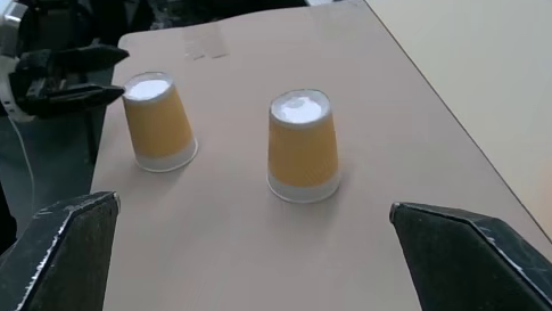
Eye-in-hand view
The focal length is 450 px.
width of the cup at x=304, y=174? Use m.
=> Approximately 0.059 metres
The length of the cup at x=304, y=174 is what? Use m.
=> Approximately 0.100 metres
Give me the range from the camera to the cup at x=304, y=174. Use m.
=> Approximately 0.397 metres
